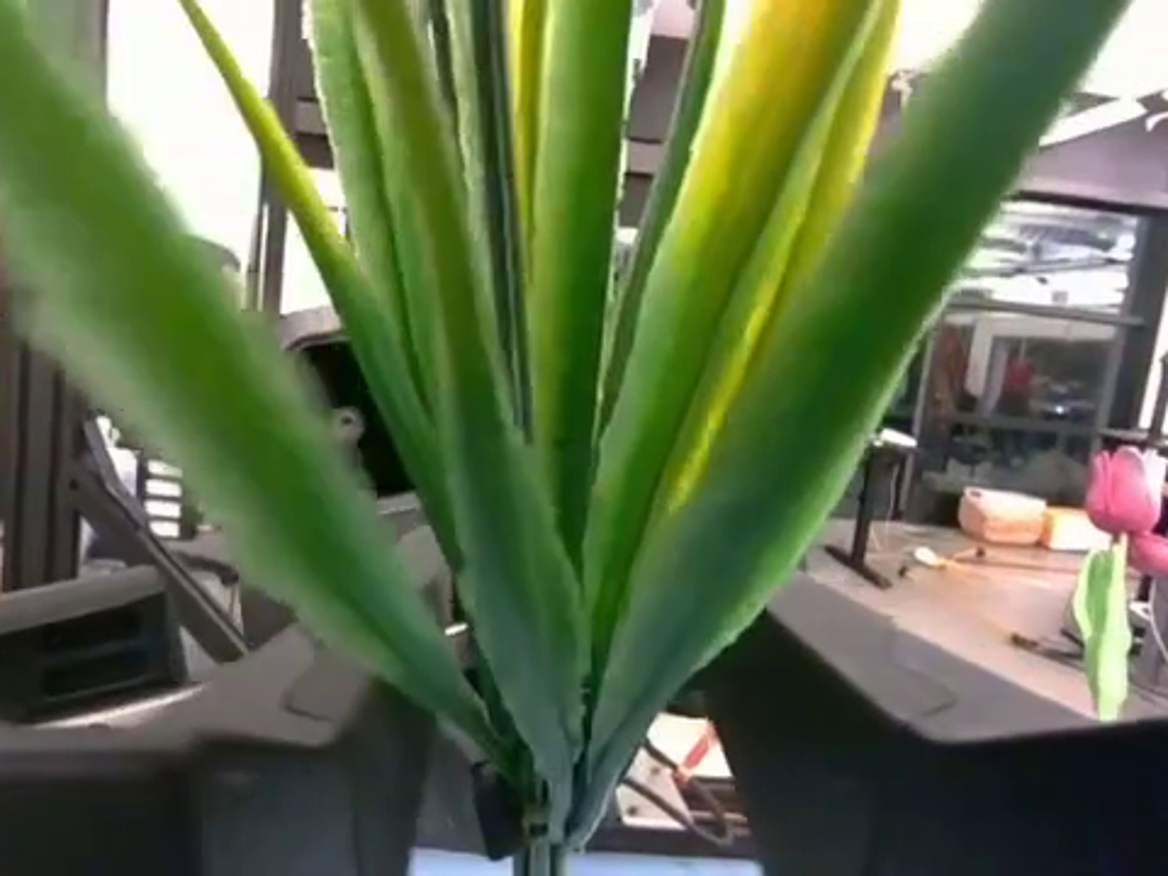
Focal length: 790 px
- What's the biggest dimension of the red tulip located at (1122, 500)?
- I'd guess 46 mm.
